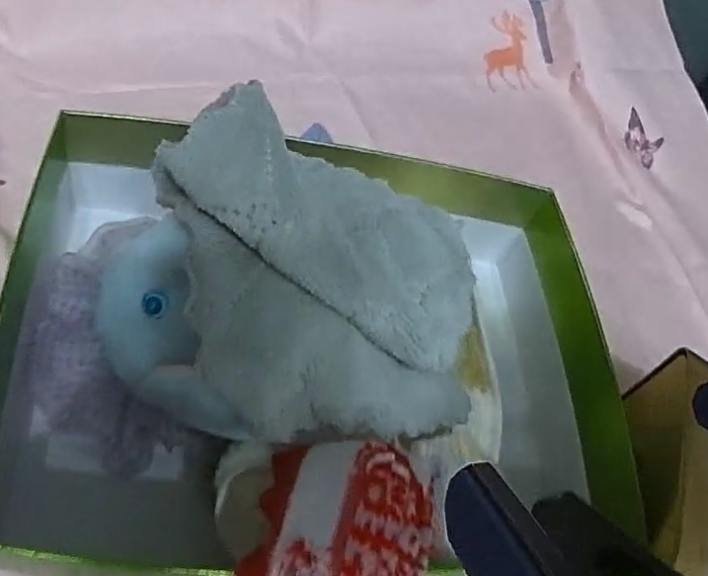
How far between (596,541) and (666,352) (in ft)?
1.10

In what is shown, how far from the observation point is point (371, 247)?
204 mm

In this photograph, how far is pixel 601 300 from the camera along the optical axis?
0.40m

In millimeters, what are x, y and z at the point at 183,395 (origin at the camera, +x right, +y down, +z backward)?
(-56, 36, -194)

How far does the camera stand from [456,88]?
1.560 ft

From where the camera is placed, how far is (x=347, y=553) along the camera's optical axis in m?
0.15

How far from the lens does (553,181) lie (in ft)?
1.50

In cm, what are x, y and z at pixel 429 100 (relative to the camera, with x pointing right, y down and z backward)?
(6.2, -14.4, -45.8)

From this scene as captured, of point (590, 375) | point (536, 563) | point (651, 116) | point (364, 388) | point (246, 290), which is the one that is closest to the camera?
point (536, 563)

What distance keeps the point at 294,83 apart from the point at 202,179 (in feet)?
0.93

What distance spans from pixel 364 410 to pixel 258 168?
0.290ft

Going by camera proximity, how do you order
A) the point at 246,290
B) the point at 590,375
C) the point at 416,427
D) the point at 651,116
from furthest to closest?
the point at 651,116 > the point at 590,375 > the point at 416,427 > the point at 246,290

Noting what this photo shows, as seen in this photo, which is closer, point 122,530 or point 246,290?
point 246,290

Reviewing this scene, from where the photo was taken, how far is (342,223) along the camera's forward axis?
198mm

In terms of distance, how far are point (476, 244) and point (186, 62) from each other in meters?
0.23

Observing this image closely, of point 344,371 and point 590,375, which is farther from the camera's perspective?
point 590,375

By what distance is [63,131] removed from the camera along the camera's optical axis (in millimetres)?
253

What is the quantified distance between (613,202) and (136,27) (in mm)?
397

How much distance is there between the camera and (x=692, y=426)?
9.62 inches

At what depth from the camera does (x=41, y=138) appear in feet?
1.04

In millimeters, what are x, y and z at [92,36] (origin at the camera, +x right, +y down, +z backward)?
(-178, -182, -377)

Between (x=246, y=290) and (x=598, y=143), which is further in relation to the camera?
(x=598, y=143)

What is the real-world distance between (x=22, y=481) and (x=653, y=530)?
26.7 centimetres
